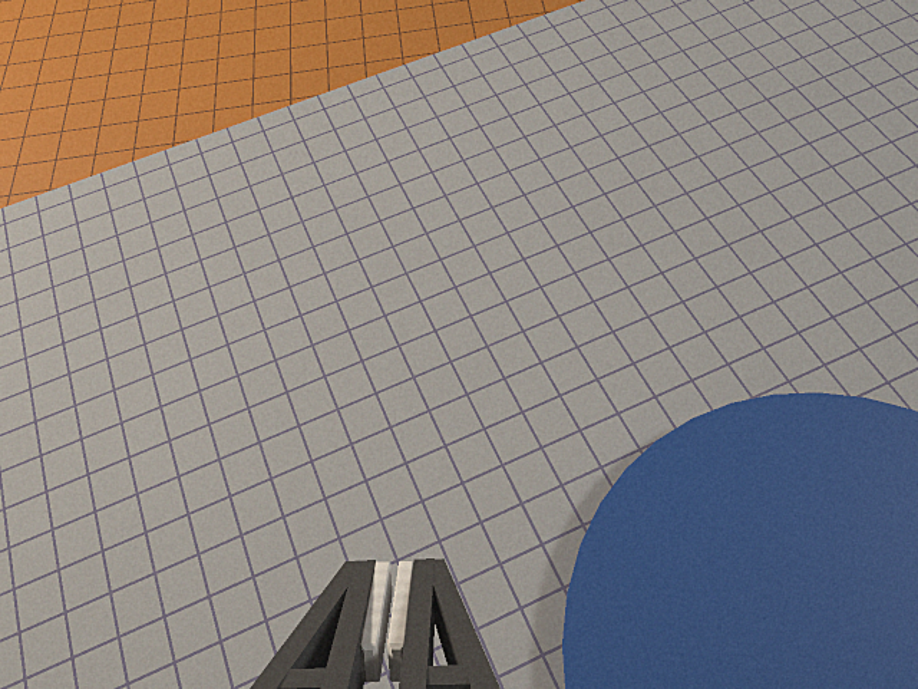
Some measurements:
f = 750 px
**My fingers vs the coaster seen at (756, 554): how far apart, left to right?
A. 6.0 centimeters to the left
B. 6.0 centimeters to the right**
B.

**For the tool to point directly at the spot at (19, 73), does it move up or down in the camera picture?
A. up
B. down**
A.

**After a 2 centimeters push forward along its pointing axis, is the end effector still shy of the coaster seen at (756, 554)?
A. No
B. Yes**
B.

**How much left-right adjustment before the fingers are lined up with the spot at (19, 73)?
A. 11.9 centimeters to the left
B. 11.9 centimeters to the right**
A.

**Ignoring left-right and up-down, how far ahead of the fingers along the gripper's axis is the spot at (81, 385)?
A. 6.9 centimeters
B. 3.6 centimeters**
A.

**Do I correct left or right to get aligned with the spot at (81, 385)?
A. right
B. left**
B.

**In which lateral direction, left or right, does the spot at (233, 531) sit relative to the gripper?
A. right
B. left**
B.

